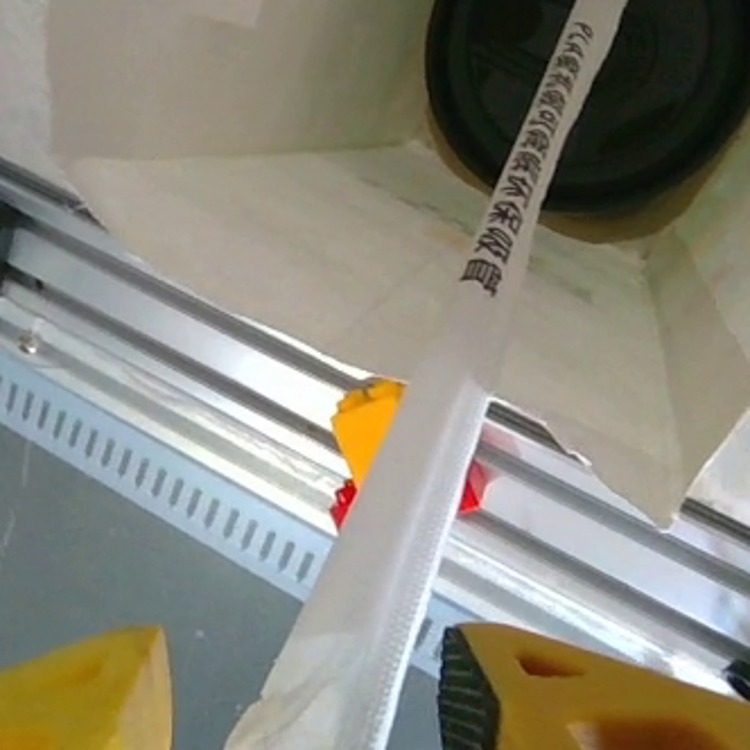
> If this picture were projected onto a screen, which side would the wrapped straw at pixel (529, 157) be on for the audience in front: left or right?
Right.
> Treated as a south-up map, would the takeout coffee at pixel (676, 19) lie to the south of the wrapped straw at pixel (529, 157)?
Yes.
> Would a right-to-left scan of this photo reach the takeout coffee at pixel (676, 19) before the wrapped straw at pixel (529, 157)?
Yes.
> In standard image coordinates, is the x value of the takeout coffee at pixel (676, 19) greater than half the image width?
Yes.
